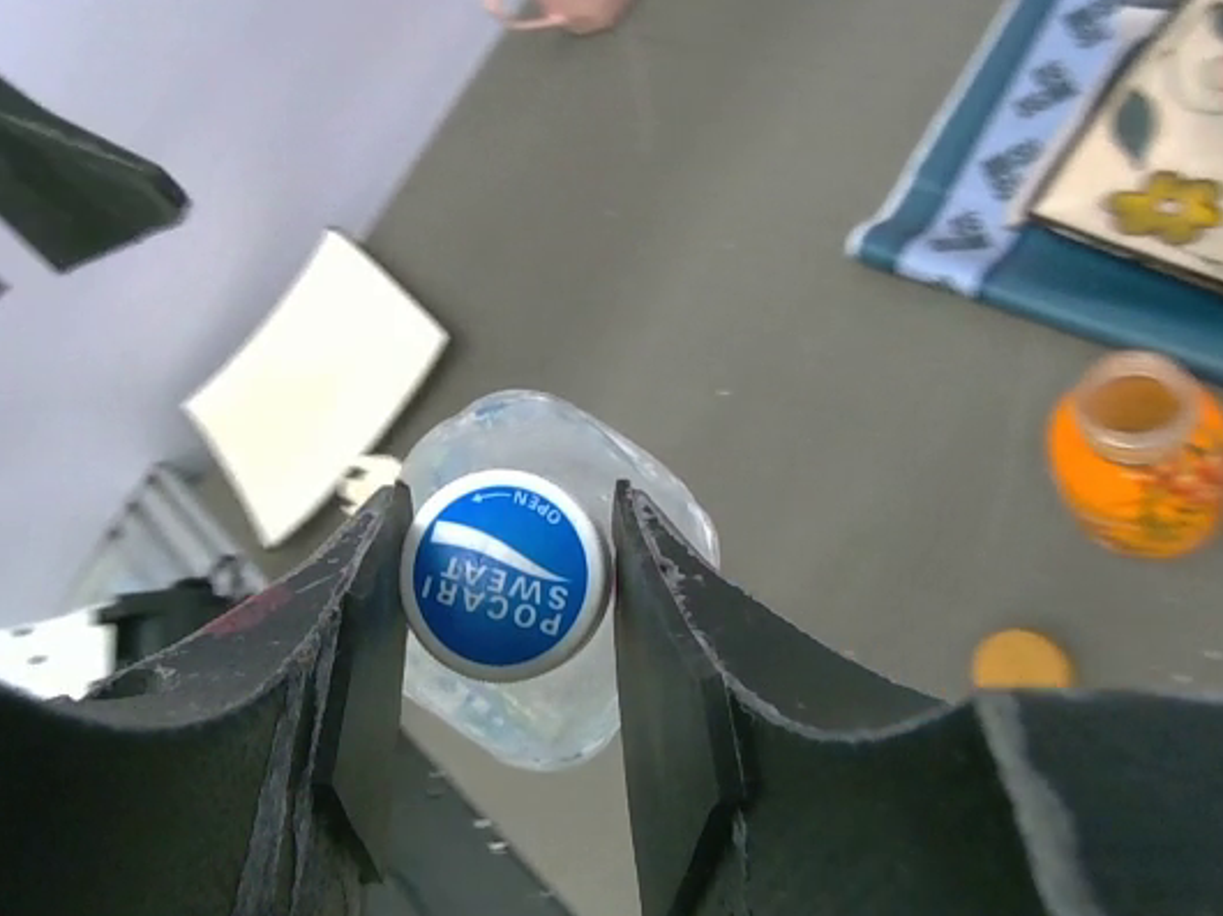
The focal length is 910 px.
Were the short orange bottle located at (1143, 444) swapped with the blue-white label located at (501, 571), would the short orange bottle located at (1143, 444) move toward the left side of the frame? Yes.
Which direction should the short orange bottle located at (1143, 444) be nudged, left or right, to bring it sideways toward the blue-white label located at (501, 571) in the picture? Left.
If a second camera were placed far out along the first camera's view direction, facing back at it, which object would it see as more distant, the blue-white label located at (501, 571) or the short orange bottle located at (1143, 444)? The blue-white label.
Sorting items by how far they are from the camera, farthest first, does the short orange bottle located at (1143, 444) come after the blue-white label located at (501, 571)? No.
